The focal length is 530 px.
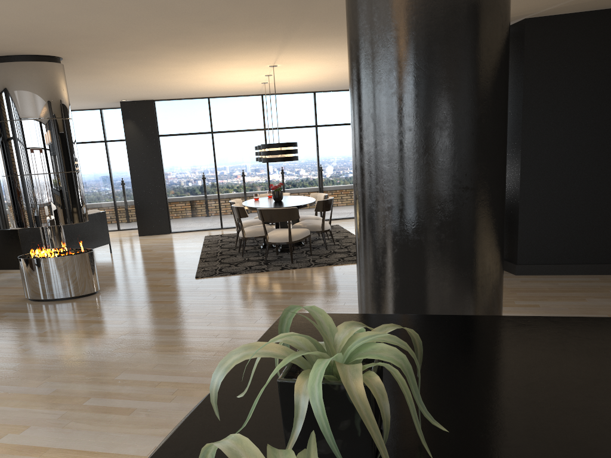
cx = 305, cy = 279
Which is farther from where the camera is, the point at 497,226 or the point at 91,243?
the point at 91,243

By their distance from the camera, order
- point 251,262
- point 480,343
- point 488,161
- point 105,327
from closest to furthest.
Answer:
point 480,343, point 488,161, point 105,327, point 251,262

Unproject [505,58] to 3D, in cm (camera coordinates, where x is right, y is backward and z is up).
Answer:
(94, -248, 104)

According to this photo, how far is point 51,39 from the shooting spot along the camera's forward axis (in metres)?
5.03

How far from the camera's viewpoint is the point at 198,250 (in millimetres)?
9029

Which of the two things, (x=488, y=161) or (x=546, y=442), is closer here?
(x=546, y=442)

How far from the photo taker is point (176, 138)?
35.9ft

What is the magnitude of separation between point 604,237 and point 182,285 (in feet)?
16.2

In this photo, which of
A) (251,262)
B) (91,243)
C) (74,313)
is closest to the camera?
(74,313)

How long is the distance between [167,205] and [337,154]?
380 centimetres

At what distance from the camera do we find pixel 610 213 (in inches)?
224

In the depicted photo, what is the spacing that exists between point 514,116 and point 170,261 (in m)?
5.26

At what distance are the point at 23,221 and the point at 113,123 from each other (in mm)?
6503

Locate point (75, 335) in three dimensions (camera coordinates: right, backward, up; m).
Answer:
(-2.17, -4.97, -0.53)

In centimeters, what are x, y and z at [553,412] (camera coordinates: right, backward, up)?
(45, -95, -24)

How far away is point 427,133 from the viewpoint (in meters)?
2.33

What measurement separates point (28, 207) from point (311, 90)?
6661 mm

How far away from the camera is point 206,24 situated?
4.85 m

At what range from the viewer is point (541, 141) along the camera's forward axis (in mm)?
5685

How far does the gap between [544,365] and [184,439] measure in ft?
2.54

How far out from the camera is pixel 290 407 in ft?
2.70

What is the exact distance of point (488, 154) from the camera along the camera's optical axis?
248 cm
